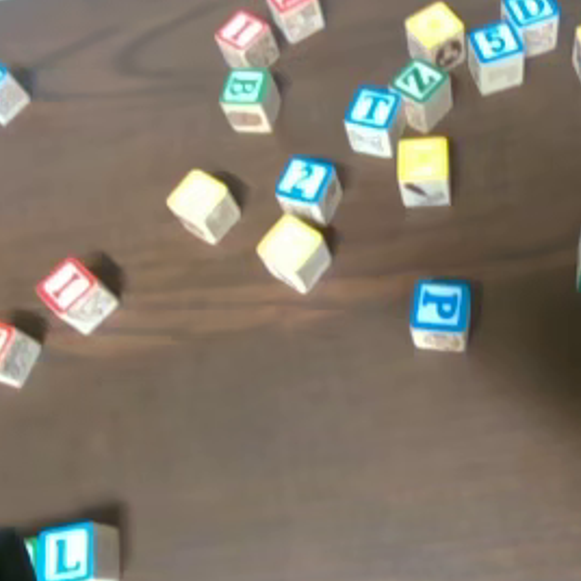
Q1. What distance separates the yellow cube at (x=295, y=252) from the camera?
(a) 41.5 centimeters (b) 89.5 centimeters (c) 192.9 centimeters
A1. a

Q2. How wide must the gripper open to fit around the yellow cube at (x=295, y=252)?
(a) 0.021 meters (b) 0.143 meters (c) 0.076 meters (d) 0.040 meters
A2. d

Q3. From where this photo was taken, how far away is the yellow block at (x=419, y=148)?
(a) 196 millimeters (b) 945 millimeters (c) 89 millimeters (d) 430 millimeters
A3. d

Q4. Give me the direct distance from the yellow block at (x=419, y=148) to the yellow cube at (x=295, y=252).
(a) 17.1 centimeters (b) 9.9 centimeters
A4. b

